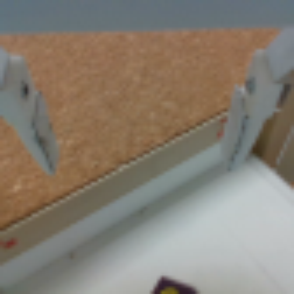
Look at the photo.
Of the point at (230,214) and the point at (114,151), the point at (230,214) is lower.
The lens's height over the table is 31.6 cm.
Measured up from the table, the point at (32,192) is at 9.8 cm.
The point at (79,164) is 9.8 cm above the table.
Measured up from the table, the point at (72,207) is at 8.2 cm.
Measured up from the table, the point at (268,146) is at 1.7 cm.
